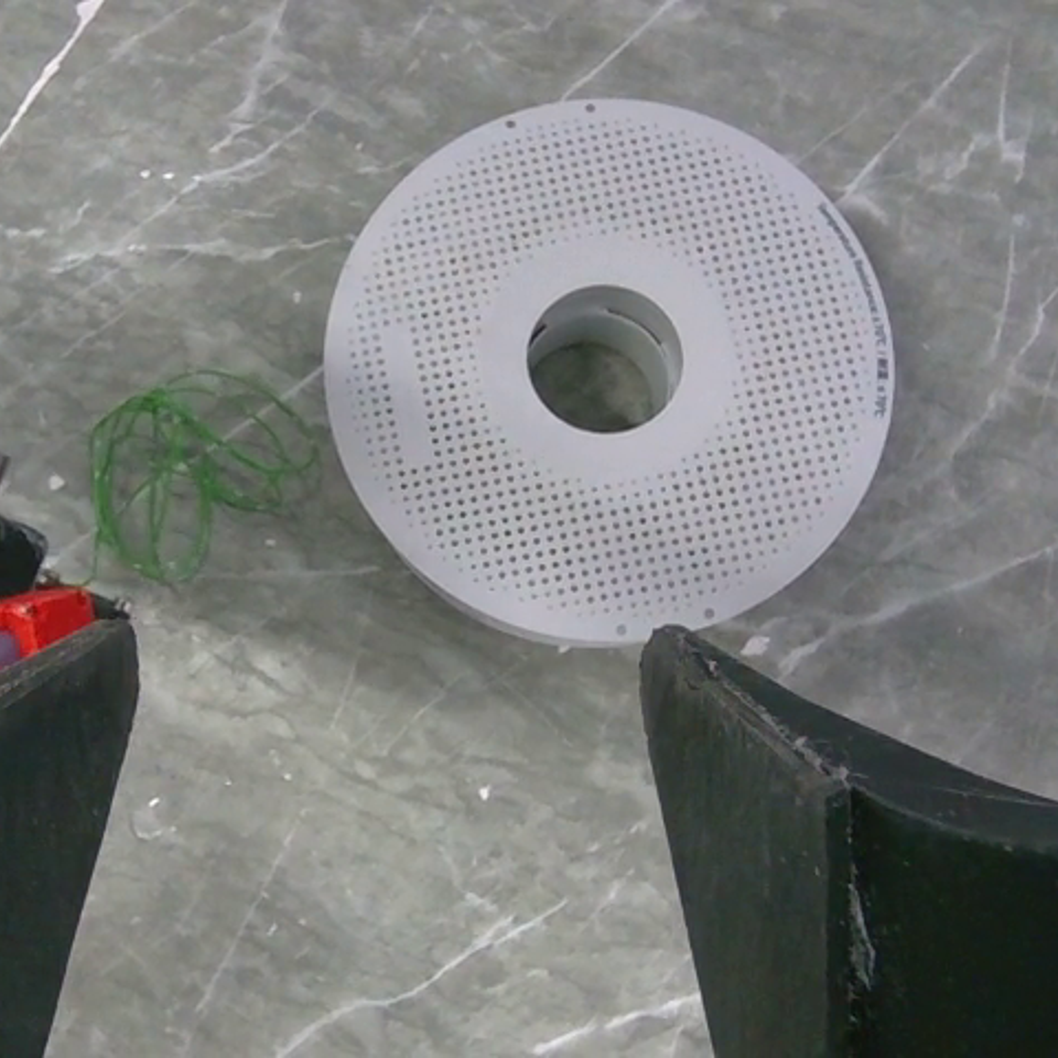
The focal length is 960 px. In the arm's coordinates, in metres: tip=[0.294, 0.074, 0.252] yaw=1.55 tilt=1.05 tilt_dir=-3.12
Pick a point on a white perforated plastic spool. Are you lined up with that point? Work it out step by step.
White perforated plastic spool: at (591, 538)
Going straight down, the gripper lands at: (454, 677)
Gap right in the picture ≈ 0.050 m
Gap up in the picture ≈ 0.045 m
Picture right, in the arm's axes = (cos(yaw), sin(yaw)) = (cos(1.55), sin(1.55)) = (0.021, 1.000)
Picture up, in the arm's axes = (-sin(yaw), cos(yaw)) = (-1.000, 0.021)
Move = gap right × picture right + gap up × picture up = 0.050 × (0.021, 1.000) + 0.045 × (-1.000, 0.021) = (-0.044, 0.051) m
Target = tip + move = (0.294, 0.074) + (-0.044, 0.051) = (0.250, 0.125) m
Distance to move = √((-0.044)² + 0.051²) = 0.067 m
Lined up (within 0.02 m)? 0.067 ≥ 0.02, so no
